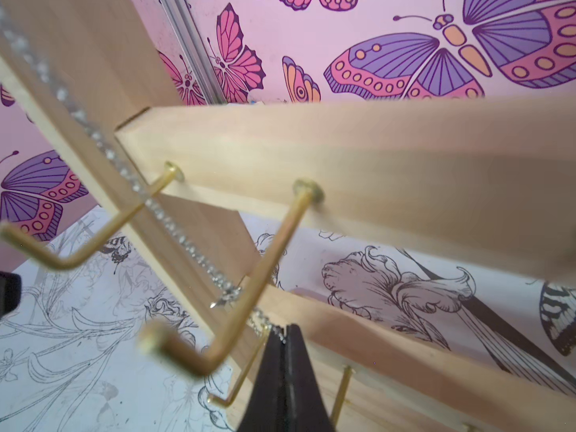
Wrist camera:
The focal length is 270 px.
Is the gripper currently to the right of the jewelry display stand at pixel (404, 153), so that it must move left? True or false? False.
How far would my fingertips travel in a straight line to get to the hook at pixel (278, 244) in cm? Just the number. 6.7
Up or down, going by the wrist camera, to point the end effector at the jewelry display stand at pixel (404, 153)? up
